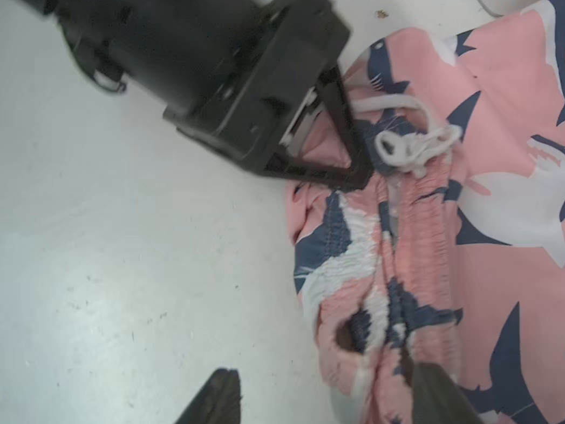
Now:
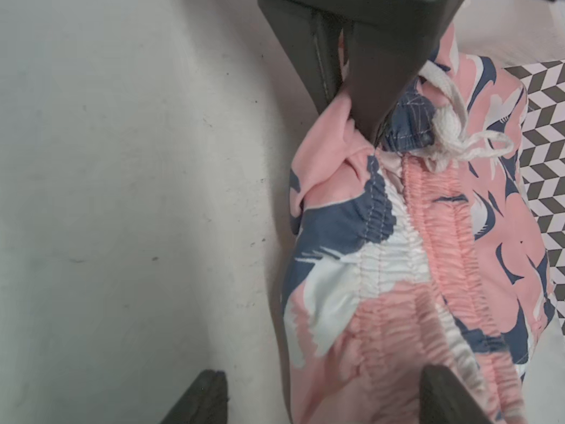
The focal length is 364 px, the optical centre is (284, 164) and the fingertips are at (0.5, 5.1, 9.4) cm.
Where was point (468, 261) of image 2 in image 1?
[436, 246]
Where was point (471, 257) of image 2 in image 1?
[439, 242]
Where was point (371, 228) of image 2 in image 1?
[330, 247]
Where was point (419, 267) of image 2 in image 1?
[365, 267]
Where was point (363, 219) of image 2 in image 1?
[324, 243]
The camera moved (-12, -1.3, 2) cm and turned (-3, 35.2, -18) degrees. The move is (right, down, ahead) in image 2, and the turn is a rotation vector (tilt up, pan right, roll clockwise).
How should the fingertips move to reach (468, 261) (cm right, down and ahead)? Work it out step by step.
Same point in image 1: (436, 246)
Lens distortion: small
Without the rotation = (436, 246) rotated by (3, -35.2, 18) degrees = (178, 229)
Shift in x = 178 - 468 = -290 px
Pixels from centre = 178 - 284 = -106 px
Depth = (focal length * move right - pixels from centre * move ahead) / shift = (364 * (-12) - (-106) * 2) / (-290) = (-4368 - (-212)) / (-290) = -4156 / (-290) = 14.3 cm
Right of the camera ~ 7.2 cm
Down from the camera ~ 3.5 cm
From the fingertips = (right, down, depth) - fingertips = (7.2, 3.5, 14.3) - (0.5, 5.1, 9.4) = (6.7, -1.6, 4.9) cm
Would the fingertips close on that exact spot? no
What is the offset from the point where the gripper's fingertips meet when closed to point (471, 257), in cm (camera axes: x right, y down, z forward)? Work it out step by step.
Same point in image 1: (439, 242)
Lens distortion: small
Without the rotation = (439, 242) rotated by (3, -35.2, 18) degrees = (182, 226)
Shift in x = 182 - 471 = -289 px
Pixels from centre = 182 - 284 = -102 px
Depth = (focal length * move right - pixels from centre * move ahead) / shift = (364 * (-12) - (-102) * 2) / (-289) = (-4368 - (-204)) / (-289) = -4164 / (-289) = 14.4 cm
Right of the camera ~ 7.4 cm
Down from the camera ~ 3.4 cm
From the fingertips = (right, down, depth) - fingertips = (7.4, 3.4, 14.4) - (0.5, 5.1, 9.4) = (6.9, -1.7, 5.0) cm
Would the fingertips close on that exact spot? no
